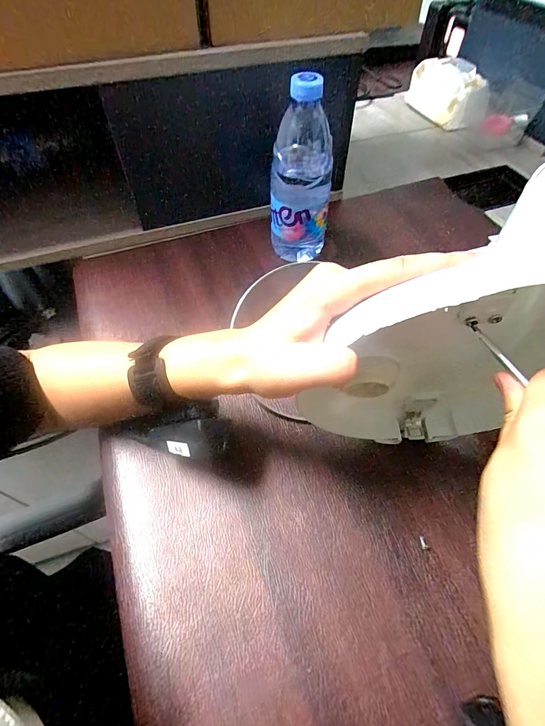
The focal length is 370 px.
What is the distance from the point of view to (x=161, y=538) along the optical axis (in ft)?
0.974

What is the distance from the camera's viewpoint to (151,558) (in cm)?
28.8

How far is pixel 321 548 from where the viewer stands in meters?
0.294

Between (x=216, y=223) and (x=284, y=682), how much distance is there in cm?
51.9

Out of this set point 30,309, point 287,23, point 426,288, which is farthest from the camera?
point 30,309

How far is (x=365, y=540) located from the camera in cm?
29.7

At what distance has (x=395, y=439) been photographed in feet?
1.110

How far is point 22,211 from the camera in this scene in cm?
48.1

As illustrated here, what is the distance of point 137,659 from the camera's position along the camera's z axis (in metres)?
0.254

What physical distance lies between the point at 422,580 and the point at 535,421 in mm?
193

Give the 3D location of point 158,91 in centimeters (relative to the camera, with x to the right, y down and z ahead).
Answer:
(-11.2, -26.6, 36.0)

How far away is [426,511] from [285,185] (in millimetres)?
372

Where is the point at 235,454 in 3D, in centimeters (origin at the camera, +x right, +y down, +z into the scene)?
(-3.4, 8.5, 34.3)

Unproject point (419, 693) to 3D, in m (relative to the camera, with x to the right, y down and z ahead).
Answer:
(0.097, 0.217, 0.242)

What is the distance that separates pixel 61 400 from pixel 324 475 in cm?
23.3

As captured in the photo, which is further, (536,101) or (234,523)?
(536,101)

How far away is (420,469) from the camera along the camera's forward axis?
0.329 meters

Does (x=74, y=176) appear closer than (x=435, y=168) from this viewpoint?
Yes

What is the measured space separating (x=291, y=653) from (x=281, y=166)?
0.449 meters

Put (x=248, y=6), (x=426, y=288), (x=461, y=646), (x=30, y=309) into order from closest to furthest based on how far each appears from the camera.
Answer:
(x=426, y=288)
(x=461, y=646)
(x=248, y=6)
(x=30, y=309)

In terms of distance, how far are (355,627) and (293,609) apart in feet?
0.148

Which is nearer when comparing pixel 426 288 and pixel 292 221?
pixel 426 288

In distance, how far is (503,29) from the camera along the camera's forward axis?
2.294 feet
